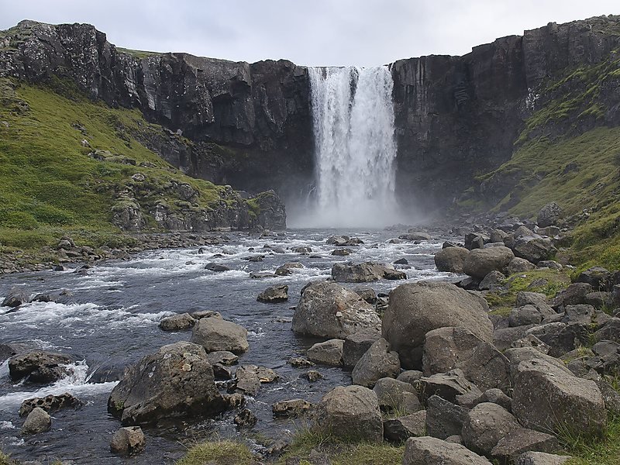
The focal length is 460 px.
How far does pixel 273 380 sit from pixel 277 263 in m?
25.5

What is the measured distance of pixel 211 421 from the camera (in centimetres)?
1074

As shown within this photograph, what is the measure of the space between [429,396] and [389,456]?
240 centimetres

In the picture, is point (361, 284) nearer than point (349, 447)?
No

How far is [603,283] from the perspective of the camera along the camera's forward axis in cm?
1442

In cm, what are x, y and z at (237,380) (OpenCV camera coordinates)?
(-202, 413, 1279)

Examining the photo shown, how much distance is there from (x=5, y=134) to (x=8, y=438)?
77.9 meters

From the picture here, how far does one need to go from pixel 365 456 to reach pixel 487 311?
11.2 m

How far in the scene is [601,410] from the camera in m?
6.23

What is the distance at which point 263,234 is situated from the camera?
234ft

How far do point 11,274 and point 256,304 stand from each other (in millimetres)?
21001

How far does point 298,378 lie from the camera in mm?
13336

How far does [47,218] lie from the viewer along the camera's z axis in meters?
53.8

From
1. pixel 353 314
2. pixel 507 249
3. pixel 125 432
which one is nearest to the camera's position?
pixel 125 432

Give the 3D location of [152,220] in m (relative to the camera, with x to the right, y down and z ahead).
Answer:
(-21.59, -1.64, 62.97)

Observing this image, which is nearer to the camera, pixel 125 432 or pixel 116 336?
pixel 125 432

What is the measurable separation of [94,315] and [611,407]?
804 inches

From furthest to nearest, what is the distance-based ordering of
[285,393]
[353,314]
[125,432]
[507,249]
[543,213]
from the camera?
[543,213] > [507,249] > [353,314] > [285,393] > [125,432]

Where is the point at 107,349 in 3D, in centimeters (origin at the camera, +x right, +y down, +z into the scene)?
(-705, 409, 1600)

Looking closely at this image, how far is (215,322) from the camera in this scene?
16750mm

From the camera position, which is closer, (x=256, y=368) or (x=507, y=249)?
(x=256, y=368)

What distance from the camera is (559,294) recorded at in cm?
1545

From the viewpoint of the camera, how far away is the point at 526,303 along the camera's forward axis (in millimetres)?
15992
